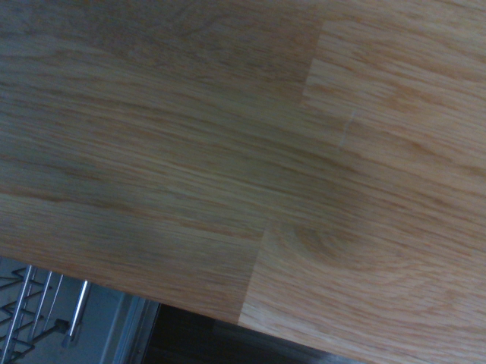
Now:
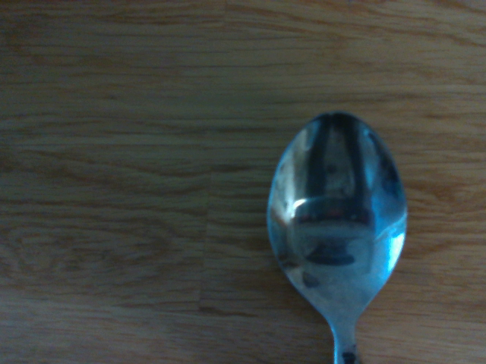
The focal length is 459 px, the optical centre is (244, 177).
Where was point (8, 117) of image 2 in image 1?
out of view
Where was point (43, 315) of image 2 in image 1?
out of view
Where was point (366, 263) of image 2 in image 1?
out of view
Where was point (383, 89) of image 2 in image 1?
out of view
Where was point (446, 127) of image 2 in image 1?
out of view
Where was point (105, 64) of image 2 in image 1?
out of view
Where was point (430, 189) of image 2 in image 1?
out of view
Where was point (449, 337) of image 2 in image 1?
out of view
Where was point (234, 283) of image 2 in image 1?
out of view
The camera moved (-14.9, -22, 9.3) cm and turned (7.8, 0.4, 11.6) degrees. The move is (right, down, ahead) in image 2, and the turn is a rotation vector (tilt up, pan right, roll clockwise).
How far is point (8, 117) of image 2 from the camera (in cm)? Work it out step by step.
In image 1: out of view, so can't triangulate
Estimated depth: about 18.3 cm
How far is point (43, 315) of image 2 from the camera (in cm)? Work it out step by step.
In image 1: out of view, so can't triangulate
Estimated depth: about 16.9 cm
